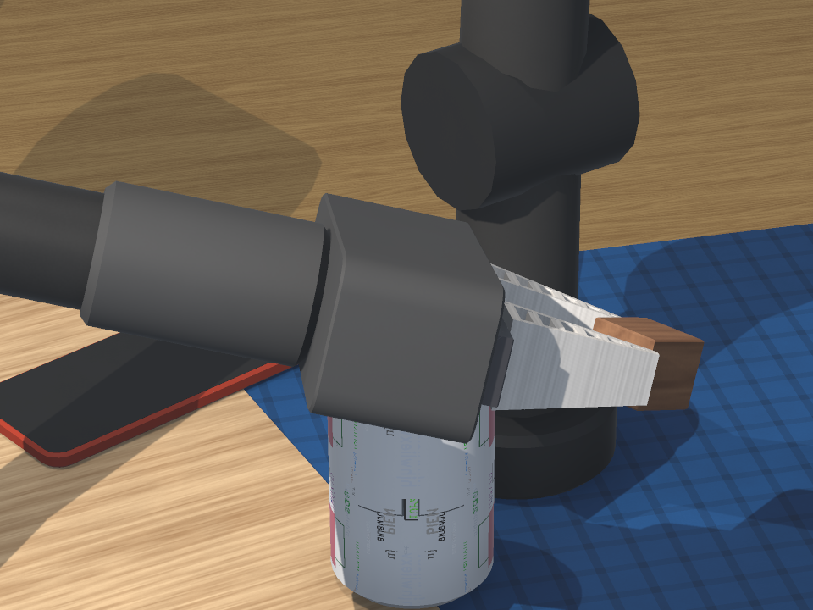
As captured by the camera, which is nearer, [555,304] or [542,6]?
[555,304]

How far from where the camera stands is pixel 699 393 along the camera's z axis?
146.2 centimetres

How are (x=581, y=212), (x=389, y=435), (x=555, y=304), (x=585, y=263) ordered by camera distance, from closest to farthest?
(x=555, y=304) < (x=389, y=435) < (x=585, y=263) < (x=581, y=212)

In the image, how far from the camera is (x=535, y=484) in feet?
4.50

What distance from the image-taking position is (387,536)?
128.0 cm

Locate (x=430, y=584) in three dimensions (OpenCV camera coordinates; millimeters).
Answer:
(11, 122, 1292)

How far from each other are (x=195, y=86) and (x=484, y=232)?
225.7 cm

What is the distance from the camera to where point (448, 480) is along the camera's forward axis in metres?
1.27

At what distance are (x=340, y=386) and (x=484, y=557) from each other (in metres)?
0.38

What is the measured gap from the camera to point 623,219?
326.4cm

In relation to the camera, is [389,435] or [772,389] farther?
[772,389]

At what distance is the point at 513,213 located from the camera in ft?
4.34

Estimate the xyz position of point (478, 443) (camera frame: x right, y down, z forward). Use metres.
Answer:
(0.031, 0.060, 1.271)

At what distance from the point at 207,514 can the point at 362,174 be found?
6.578 feet

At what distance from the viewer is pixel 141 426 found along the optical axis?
142.7 cm

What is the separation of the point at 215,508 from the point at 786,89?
226.5cm

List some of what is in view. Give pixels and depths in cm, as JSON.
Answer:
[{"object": "phone", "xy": [116, 394], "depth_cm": 144.7}]

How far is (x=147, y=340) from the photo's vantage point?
1491 mm
